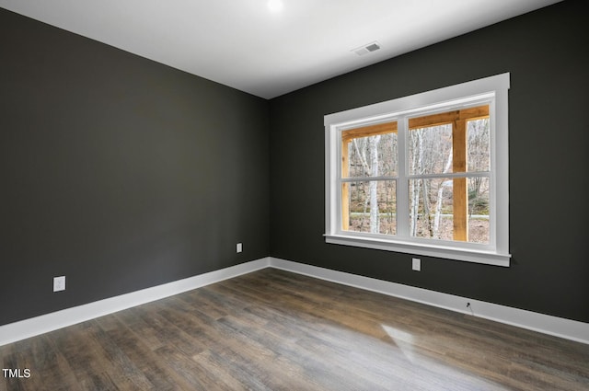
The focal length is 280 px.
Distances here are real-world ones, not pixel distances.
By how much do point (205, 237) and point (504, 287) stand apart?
130 inches

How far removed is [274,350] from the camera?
6.95ft

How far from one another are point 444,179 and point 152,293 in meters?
3.44

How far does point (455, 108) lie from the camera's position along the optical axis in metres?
2.90

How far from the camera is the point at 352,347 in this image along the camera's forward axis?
85.0 inches

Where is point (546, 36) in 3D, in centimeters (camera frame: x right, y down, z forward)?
(210, -133, 234)

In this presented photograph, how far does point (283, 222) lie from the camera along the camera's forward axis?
438cm

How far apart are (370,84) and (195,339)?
325cm

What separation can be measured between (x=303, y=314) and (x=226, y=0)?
2830 mm

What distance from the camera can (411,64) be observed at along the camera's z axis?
10.1 ft

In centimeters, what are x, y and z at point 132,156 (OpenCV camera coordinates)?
(-175, -42, 305)

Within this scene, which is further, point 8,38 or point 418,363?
point 8,38

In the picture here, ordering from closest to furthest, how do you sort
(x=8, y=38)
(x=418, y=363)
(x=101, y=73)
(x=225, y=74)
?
(x=418, y=363) < (x=8, y=38) < (x=101, y=73) < (x=225, y=74)

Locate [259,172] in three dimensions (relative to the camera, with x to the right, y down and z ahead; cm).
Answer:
(-56, -36, 446)

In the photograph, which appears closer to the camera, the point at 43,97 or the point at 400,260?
the point at 43,97

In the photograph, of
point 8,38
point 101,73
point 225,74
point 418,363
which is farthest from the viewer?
point 225,74

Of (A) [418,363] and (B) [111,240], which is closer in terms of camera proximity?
(A) [418,363]

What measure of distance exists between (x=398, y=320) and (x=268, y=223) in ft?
8.28

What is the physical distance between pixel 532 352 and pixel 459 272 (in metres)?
0.82

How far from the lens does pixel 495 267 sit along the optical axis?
2.57 m

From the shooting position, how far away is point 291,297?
3193 mm

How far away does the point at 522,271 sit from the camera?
245 cm

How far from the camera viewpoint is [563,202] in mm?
2277
